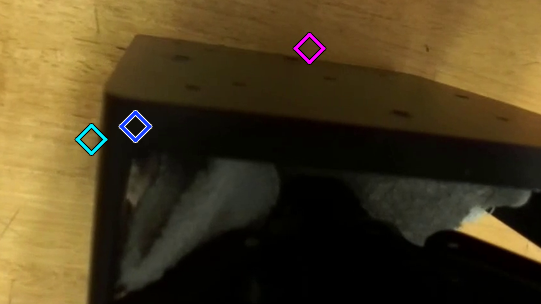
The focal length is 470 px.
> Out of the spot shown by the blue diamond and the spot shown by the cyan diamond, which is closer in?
The spot shown by the blue diamond.
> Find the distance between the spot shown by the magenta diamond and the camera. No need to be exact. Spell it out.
Twenty-three centimetres.
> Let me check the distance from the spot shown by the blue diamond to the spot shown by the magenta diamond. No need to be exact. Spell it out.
Sixteen centimetres.
